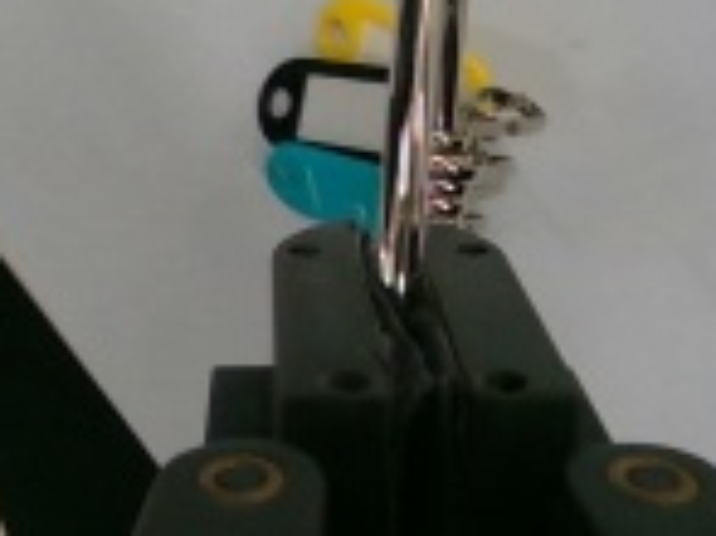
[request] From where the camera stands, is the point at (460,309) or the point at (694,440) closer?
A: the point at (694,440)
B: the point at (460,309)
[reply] B: the point at (460,309)
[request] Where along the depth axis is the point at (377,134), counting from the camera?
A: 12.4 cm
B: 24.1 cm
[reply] B: 24.1 cm
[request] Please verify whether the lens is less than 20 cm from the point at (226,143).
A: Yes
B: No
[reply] B: No
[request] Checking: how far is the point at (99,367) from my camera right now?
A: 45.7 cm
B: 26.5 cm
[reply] B: 26.5 cm
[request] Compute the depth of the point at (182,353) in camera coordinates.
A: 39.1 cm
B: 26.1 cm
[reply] B: 26.1 cm
